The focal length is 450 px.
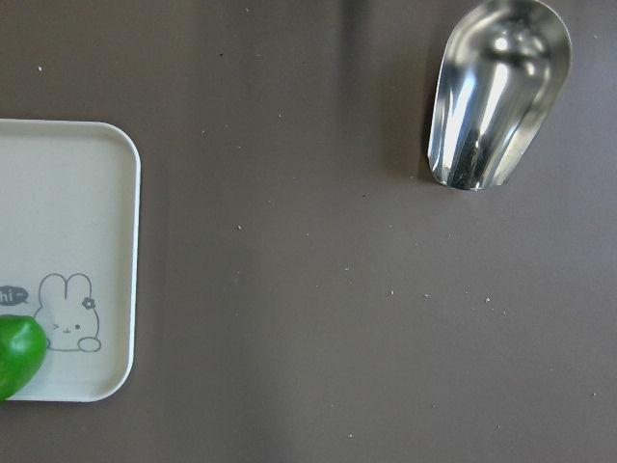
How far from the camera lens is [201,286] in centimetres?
36.9

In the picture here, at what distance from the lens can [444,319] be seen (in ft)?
1.23

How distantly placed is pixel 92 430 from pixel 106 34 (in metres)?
0.33

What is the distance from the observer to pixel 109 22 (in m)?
0.37

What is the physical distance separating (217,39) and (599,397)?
445mm

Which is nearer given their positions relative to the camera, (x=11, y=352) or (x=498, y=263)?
(x=11, y=352)

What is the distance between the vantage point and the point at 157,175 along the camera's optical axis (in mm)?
370

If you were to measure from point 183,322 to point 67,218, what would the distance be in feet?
0.42

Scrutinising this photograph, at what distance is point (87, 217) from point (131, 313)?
87 mm

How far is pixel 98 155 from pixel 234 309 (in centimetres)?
16.9

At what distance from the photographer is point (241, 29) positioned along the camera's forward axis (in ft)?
1.23

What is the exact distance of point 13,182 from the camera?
36.4 centimetres

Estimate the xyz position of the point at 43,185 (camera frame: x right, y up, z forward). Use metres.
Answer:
(-0.218, 0.036, 0.365)

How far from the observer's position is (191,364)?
0.37 metres

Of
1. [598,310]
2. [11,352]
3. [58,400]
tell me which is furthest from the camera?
[598,310]

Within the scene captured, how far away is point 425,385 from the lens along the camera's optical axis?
0.37m

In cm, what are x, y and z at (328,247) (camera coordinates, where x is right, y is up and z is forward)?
(1.6, -1.5, 37.4)

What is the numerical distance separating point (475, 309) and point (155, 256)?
27.2cm

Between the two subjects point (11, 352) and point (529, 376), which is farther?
point (529, 376)

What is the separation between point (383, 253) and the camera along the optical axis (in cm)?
37.5

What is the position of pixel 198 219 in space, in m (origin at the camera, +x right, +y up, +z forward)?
(-0.093, 0.009, 0.370)

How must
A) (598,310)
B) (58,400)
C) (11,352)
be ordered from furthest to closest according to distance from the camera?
1. (598,310)
2. (58,400)
3. (11,352)
